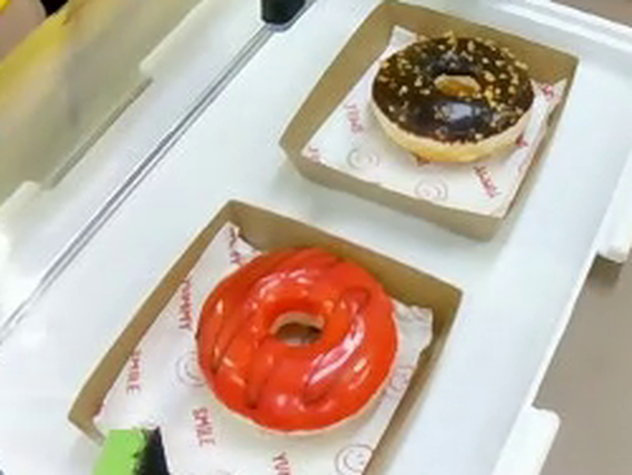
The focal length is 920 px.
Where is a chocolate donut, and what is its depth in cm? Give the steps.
Location: (453, 97)
Edges: (372, 97), (532, 97)
Span in the image = 532 - 372 = 160 px
Actual span: about 9.1 cm
Distance = focal length * actual span / span in the image = 920 * 9.1 / 160 = 52.3 cm
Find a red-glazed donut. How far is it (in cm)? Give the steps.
Location: (279, 385)
Edges: (198, 339), (395, 339)
Span in the image = 395 - 198 = 197 px
Actual span: about 8.9 cm
Distance = focal length * actual span / span in the image = 920 * 8.9 / 197 = 41.6 cm
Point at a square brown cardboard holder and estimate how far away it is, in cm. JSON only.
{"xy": [547, 64], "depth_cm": 55.2}
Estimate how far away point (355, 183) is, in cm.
48.8
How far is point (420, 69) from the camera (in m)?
0.53
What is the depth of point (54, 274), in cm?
25.6
